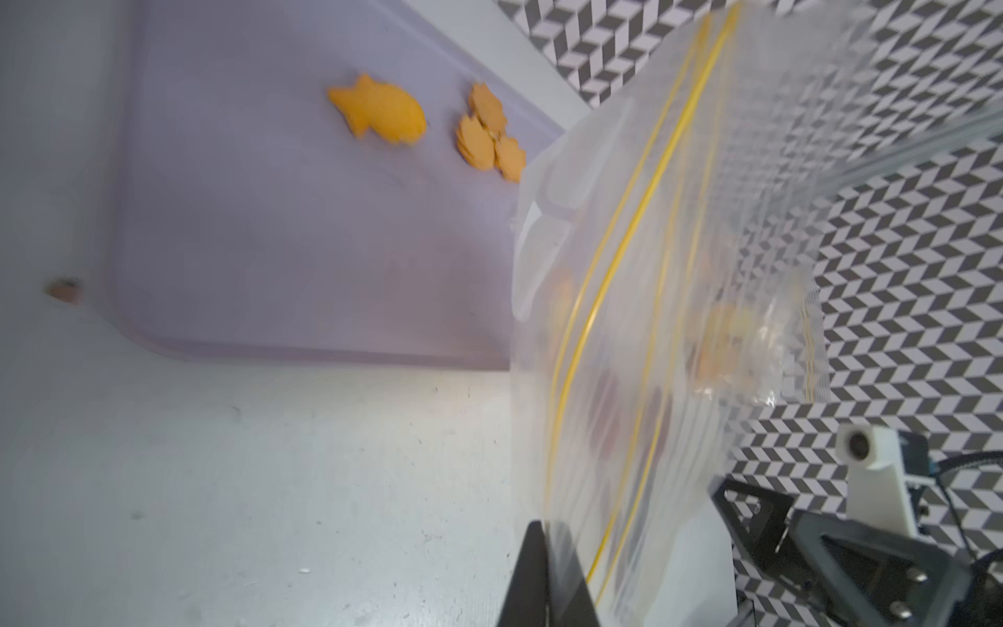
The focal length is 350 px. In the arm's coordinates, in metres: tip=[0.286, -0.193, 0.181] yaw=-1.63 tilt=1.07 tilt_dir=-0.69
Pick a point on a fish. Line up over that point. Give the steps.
Fish: at (381, 114)
Where the gripper would land: (522, 526)
Error right in the image ≈ -0.003 m
Error up in the image ≈ 0.236 m
Image right, in the arm's axes = (cos(yaw), sin(yaw)) = (cos(-1.63), sin(-1.63)) = (-0.059, -0.998)
Image up, in the arm's axes = (-sin(yaw), cos(yaw)) = (0.998, -0.059)
Move = error right × image right + error up × image up = -0.003 × (-0.059, -0.998) + 0.236 × (0.998, -0.059) = (0.236, -0.011) m
New position = tip + move = (0.286, -0.193) + (0.236, -0.011) = (0.522, -0.204) m
Distance to move = √(0.236² + (-0.011)²) = 0.236 m
Already lined up (within 0.02 m)? 0.236 ≥ 0.02, so no
